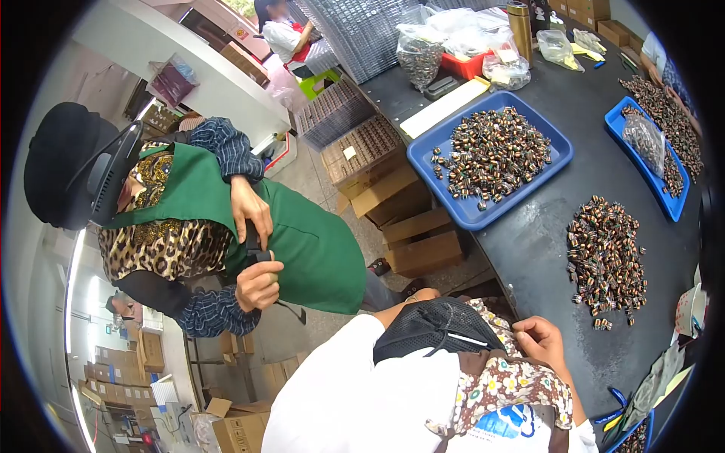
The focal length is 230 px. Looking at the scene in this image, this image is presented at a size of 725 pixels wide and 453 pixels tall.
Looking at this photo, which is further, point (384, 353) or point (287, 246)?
point (287, 246)

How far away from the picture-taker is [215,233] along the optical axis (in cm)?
35.1

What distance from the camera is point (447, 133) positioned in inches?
18.85

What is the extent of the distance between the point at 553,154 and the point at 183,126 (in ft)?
8.71

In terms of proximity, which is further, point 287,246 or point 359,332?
point 287,246

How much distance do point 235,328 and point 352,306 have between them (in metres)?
0.35

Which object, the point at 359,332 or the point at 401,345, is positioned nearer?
the point at 401,345

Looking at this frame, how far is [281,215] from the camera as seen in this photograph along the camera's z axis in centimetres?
45.3

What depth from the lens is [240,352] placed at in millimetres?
1357

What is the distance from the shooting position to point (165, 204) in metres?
0.28

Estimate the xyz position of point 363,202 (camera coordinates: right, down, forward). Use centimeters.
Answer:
(1.0, -14.6, 96.5)

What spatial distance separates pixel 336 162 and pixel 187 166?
651mm

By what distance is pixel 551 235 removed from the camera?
1.085 feet

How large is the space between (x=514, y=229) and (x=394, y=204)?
747 mm

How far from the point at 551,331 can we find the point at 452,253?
62.7 centimetres

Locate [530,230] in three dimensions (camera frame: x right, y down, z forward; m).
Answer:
(0.320, -0.013, 0.353)

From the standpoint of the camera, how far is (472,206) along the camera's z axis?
421 millimetres

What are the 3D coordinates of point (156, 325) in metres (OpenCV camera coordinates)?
(-1.644, 0.702, 1.204)

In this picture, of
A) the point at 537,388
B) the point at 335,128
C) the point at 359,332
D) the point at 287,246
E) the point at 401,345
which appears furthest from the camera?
the point at 335,128

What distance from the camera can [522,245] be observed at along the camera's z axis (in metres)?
0.36

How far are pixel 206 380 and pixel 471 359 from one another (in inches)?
100.02

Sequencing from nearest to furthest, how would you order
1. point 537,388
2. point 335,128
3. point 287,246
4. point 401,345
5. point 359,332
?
point 537,388, point 401,345, point 359,332, point 287,246, point 335,128

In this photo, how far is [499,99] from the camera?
0.42m
